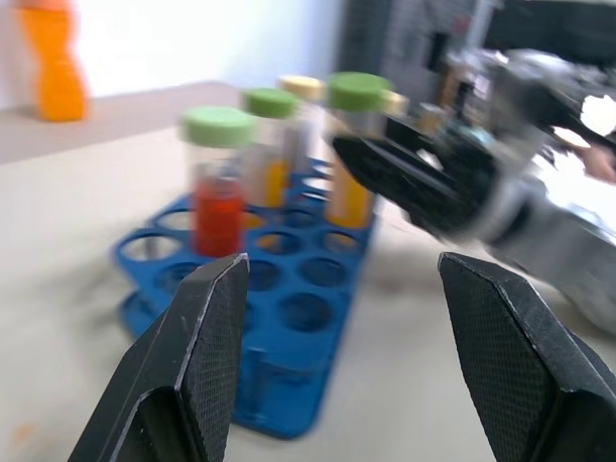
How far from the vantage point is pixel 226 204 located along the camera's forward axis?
210 millimetres

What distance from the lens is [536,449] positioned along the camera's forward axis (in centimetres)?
6.2

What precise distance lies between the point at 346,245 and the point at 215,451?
0.199m

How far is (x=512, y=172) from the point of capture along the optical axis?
23.1cm

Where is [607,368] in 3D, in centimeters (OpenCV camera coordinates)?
(4.6, 2.1, 6.0)

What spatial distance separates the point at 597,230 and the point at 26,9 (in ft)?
2.024

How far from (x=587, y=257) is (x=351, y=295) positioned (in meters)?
0.162

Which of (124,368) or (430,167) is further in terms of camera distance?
(430,167)

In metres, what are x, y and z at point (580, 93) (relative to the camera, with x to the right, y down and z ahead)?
(0.142, -0.072, 0.205)

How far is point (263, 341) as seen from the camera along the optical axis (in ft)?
0.555

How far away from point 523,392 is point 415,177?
0.162 metres

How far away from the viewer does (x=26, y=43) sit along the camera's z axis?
53.4cm

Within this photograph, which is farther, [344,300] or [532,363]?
[344,300]

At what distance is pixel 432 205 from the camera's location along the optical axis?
22.4 cm

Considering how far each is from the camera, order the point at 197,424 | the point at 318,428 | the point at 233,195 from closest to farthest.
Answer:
the point at 197,424, the point at 318,428, the point at 233,195

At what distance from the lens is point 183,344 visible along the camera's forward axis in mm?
64

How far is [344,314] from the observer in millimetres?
191
